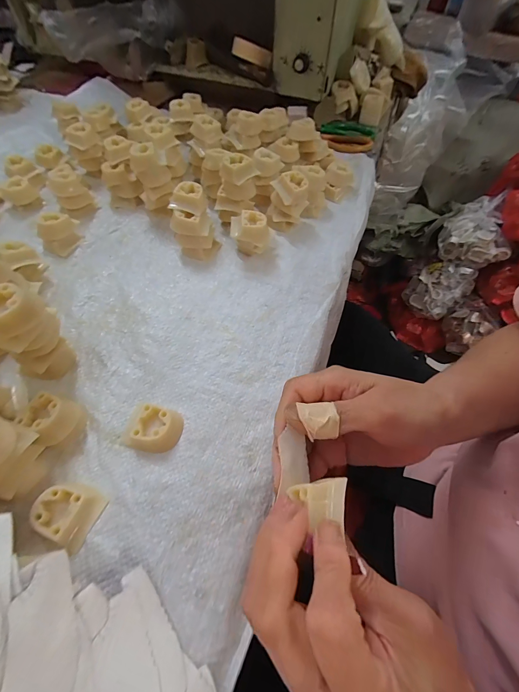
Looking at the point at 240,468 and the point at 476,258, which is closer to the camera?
the point at 240,468

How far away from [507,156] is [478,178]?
178 millimetres

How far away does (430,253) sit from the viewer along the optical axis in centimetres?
117.9

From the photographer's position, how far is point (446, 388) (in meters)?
0.212

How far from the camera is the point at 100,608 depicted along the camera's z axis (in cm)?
17.6

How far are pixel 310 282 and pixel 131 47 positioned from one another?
2.062 feet

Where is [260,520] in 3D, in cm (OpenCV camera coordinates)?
(0.1, 12.9, 22.9)

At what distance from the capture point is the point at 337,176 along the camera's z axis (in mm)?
448

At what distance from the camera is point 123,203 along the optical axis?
439 mm

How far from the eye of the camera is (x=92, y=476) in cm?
24.1

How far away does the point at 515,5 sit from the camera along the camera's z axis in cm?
108.0

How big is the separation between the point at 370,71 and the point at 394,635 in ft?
2.731

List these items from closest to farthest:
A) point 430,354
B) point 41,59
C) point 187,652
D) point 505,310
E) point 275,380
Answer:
point 187,652
point 275,380
point 41,59
point 505,310
point 430,354

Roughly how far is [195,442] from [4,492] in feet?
0.439

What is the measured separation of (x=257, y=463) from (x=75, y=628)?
0.141 meters

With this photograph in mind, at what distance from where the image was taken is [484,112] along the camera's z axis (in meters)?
1.085

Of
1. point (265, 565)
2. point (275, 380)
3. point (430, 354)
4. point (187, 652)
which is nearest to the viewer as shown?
point (265, 565)

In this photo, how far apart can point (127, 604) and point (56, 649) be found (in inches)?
1.43

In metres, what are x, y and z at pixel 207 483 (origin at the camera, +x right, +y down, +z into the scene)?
(-0.041, 0.107, 0.239)

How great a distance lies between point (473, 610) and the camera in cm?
20.9

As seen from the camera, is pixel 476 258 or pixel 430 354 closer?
pixel 476 258

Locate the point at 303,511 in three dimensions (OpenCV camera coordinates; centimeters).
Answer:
(2.1, 8.0, 14.9)
